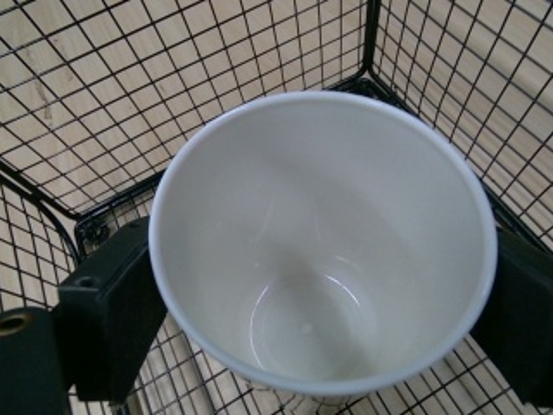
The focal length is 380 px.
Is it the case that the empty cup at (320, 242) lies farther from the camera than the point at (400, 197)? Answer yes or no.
Yes.

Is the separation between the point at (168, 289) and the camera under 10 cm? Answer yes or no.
Yes.

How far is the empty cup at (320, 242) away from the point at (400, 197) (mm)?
37 mm.

